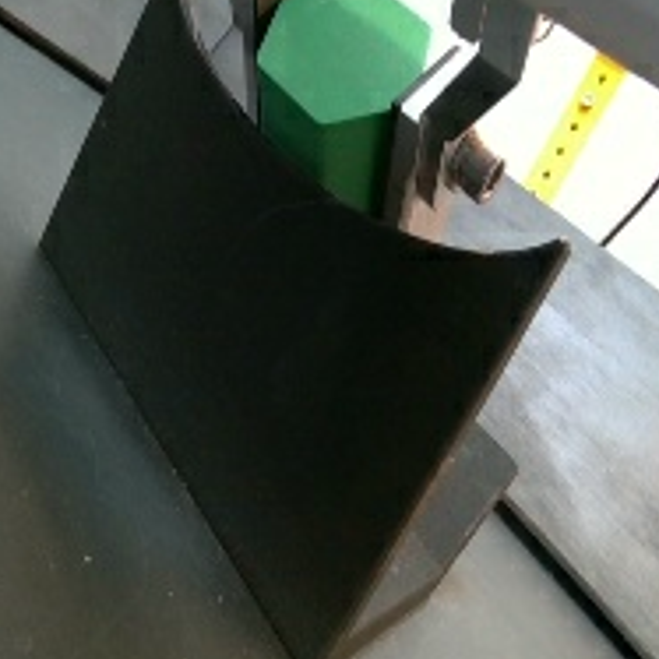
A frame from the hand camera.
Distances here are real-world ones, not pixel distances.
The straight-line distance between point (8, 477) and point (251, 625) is 47 mm.
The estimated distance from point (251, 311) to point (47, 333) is 50 mm.
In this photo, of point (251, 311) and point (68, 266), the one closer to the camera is point (251, 311).
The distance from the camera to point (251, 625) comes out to 105 mm.
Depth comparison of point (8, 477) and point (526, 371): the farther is point (526, 371).
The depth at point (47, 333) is 126 mm.
